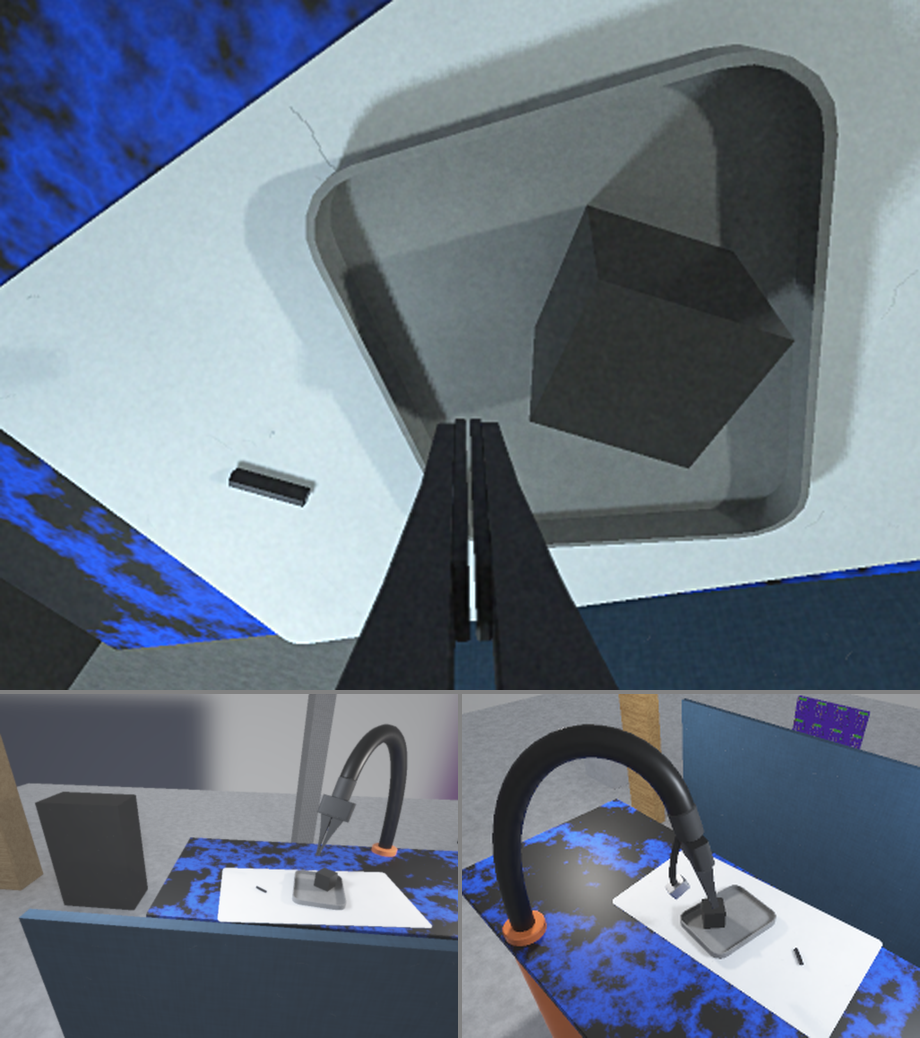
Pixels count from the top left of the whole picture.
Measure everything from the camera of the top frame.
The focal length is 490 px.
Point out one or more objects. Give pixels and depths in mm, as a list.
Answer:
- tray (503,238): 161 mm
- cube (649,339): 119 mm

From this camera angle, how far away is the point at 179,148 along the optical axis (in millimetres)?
167

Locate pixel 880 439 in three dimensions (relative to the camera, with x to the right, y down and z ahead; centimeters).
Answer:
(16.4, 3.7, 18.9)

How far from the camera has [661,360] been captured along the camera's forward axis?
0.122 metres

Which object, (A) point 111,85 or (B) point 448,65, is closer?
(B) point 448,65

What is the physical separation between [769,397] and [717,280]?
80 millimetres

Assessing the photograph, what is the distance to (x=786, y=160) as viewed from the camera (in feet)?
0.440

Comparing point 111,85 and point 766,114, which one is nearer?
point 766,114

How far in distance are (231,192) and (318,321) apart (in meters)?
0.056

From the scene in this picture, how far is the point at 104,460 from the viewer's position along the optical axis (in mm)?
279

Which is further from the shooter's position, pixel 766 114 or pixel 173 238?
pixel 173 238

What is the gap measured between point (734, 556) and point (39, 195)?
1.110 feet

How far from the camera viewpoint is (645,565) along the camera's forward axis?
25.9cm

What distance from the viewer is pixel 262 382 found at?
22.4cm

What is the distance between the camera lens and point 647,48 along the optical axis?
0.127m

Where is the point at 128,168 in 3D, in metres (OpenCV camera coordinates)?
(-0.116, -0.062, 0.175)

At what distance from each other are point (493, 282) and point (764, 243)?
86mm

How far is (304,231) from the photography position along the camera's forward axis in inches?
6.90
